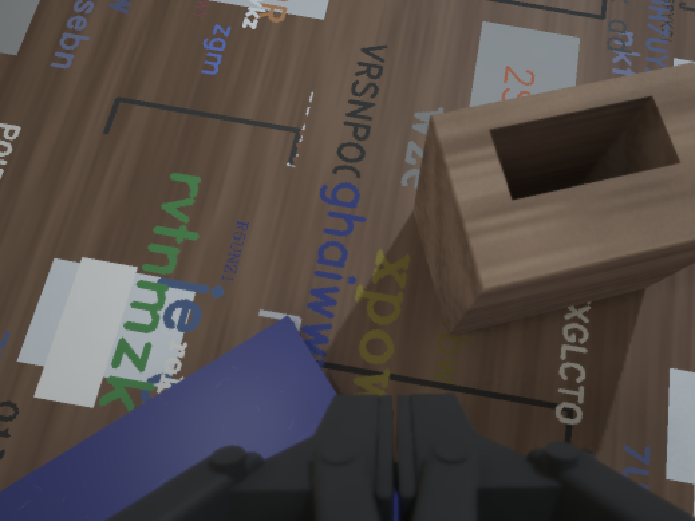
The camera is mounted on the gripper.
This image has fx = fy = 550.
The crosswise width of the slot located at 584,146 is 0.8 in.
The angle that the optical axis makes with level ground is 73°.
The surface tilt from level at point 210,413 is 0°.
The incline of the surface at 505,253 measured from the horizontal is 0°.
